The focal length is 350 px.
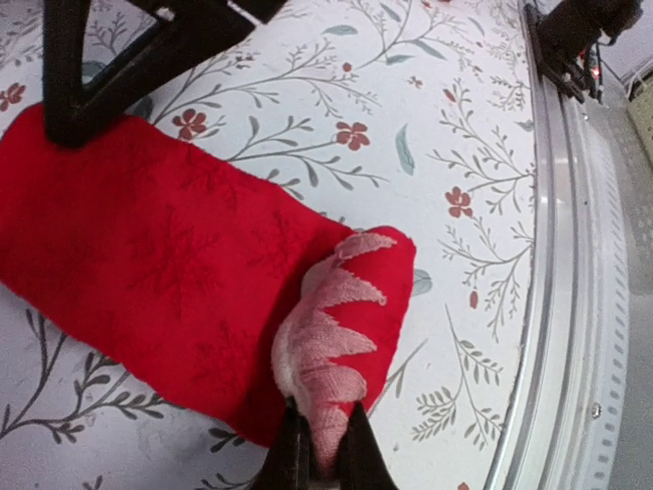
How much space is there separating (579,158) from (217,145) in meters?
0.282

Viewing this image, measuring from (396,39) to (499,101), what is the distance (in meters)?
0.088

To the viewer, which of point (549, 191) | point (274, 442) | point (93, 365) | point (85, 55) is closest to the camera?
point (274, 442)

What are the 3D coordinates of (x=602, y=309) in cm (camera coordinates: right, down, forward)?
(19.1, 4.8, 18.2)

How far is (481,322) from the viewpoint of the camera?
0.478 feet

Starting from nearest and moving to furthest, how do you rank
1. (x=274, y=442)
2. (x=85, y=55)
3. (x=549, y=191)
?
(x=274, y=442) < (x=85, y=55) < (x=549, y=191)

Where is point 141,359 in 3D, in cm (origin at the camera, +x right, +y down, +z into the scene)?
(-5.1, 3.4, 8.5)

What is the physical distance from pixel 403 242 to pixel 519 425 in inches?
4.69

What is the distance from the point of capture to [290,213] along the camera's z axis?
118 millimetres

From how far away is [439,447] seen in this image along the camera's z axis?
0.119 metres

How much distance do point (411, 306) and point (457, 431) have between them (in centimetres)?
5.8

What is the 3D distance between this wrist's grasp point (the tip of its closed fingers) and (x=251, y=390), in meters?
0.023

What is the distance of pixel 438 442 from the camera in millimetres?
120

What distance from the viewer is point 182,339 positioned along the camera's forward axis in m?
0.091

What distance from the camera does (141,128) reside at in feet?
0.350

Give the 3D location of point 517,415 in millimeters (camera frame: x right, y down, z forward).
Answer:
(94, 85, 135)

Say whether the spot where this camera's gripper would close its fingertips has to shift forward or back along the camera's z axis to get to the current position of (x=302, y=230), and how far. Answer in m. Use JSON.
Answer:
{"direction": "forward", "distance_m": 0.025}

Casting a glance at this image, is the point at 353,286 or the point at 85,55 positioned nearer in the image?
the point at 353,286

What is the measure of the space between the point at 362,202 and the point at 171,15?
0.337 feet

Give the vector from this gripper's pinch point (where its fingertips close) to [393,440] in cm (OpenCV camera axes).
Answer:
(2.6, 2.4, 2.1)

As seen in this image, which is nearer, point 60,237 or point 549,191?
point 60,237

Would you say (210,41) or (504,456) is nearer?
(210,41)

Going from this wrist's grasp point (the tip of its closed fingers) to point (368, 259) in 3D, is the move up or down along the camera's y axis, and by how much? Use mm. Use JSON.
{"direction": "up", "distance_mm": 46}

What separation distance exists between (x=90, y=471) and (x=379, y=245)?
0.392 ft

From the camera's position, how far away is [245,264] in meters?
0.106

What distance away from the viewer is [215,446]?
9.6 centimetres

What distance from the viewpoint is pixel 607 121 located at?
30.9cm
